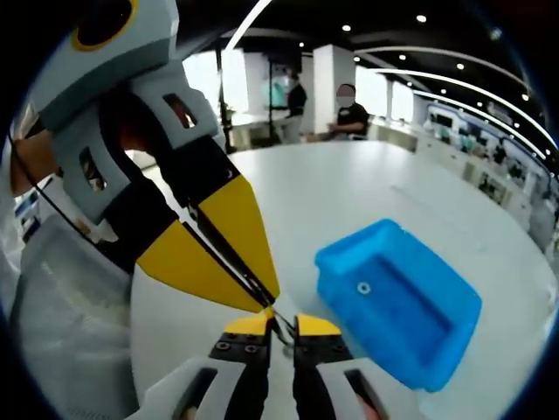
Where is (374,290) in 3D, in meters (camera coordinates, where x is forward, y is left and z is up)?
(0.188, -0.107, -0.076)

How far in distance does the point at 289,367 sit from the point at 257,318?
8.4 cm

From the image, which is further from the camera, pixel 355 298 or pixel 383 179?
pixel 383 179

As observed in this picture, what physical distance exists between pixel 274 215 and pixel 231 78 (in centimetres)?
368.5

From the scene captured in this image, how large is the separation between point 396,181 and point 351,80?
3.414 metres

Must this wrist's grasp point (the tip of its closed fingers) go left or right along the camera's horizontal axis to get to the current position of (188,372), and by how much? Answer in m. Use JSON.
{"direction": "left", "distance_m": 0.037}

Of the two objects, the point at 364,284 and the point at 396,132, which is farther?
the point at 396,132

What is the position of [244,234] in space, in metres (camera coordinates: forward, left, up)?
(0.065, 0.013, -0.003)

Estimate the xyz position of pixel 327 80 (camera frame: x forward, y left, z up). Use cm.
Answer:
(254.1, -80.9, 257.3)

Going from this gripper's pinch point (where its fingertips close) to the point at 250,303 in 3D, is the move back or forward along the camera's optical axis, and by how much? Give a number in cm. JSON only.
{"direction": "back", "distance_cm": 6.1}

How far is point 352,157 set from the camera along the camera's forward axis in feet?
1.941

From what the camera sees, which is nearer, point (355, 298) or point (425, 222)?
point (355, 298)

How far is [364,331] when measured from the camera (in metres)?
0.132

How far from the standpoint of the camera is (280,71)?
1317 mm

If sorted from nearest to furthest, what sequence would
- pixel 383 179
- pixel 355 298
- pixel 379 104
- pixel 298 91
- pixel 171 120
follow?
pixel 171 120
pixel 355 298
pixel 383 179
pixel 298 91
pixel 379 104

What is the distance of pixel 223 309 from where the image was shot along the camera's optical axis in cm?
17.8

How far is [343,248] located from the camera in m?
0.187

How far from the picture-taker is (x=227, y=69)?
247.9 centimetres

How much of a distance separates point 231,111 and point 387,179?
289.0 cm

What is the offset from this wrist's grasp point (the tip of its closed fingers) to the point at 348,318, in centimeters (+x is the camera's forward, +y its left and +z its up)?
(2.5, -5.8, -2.5)

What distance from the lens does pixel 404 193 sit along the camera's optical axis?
38.5 cm

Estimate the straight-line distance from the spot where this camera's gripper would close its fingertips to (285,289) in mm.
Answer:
74

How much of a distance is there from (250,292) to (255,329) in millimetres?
31

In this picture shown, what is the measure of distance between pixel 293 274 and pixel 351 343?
0.347 feet

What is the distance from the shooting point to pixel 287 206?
33.9 centimetres

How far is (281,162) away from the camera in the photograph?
0.541m

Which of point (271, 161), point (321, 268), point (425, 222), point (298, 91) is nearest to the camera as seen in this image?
point (321, 268)
